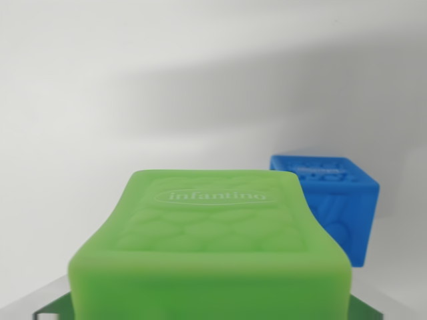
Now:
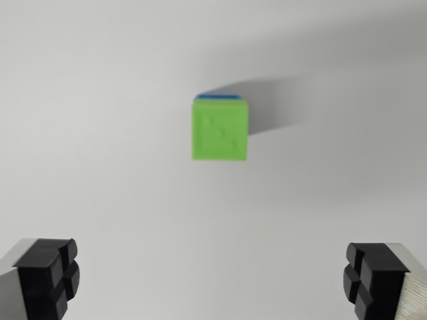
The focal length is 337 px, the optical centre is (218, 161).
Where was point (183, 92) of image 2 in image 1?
[250, 151]
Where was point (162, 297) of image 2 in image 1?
out of view
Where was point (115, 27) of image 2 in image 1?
[135, 37]
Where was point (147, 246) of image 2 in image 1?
out of view
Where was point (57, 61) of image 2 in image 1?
[29, 94]
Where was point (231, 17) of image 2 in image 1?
[348, 23]
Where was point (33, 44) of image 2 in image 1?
out of view
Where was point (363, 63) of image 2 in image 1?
out of view
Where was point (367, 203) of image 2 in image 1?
out of view
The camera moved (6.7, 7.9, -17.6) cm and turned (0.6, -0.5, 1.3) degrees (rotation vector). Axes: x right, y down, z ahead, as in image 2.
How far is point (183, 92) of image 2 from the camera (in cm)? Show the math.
Match in image 1: (250, 151)
Lens distortion: small
Corrected for the turn = (250, 151) rotated by (-0.6, 0.5, -1.3) degrees = (253, 154)
Disparity in x = 253 - 183 = 70 px
Pixels from centre = 253 - 218 = 35 px
Depth = (focal length * move right - pixels from centre * move ahead) / disparity = (337 * 6.7 - 35 * (-17.6)) / 70 = (2257.9 - (-616)) / 70 = 2873.9 / 70 = 41.1 cm
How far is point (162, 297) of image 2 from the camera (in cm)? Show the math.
Match in image 1: out of view, so can't triangulate
Depth: about 49.6 cm
